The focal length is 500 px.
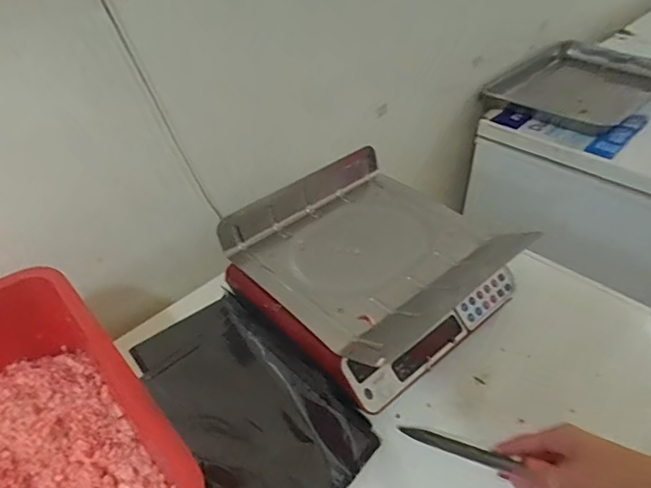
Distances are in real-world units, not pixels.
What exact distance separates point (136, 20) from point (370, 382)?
2.598 ft

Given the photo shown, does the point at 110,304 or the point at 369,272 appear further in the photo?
the point at 110,304

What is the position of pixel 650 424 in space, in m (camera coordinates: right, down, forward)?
(0.436, 0.243, 0.714)

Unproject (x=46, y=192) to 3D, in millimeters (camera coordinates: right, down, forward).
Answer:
(-409, -75, 710)

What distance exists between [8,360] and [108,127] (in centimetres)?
33.4

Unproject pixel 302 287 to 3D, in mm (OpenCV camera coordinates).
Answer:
(-34, 62, 716)

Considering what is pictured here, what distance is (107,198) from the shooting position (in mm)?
755

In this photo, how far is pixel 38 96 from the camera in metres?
0.632

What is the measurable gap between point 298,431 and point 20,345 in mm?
356

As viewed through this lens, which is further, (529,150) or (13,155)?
(529,150)

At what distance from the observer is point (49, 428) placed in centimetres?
51.1

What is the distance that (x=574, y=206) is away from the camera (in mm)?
1178

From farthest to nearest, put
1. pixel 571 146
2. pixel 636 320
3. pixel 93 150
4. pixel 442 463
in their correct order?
1. pixel 571 146
2. pixel 636 320
3. pixel 93 150
4. pixel 442 463

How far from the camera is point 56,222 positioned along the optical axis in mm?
736

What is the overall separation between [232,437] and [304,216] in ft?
1.185

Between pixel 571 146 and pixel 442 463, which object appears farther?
pixel 571 146

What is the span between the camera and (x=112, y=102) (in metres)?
0.665

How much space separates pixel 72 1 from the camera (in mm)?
564

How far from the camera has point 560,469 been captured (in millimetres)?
502

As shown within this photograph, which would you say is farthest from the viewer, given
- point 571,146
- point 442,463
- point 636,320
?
point 571,146

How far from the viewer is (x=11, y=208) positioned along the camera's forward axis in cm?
69.5

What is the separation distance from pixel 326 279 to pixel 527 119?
2.514 feet

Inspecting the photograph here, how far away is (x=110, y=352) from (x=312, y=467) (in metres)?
0.312
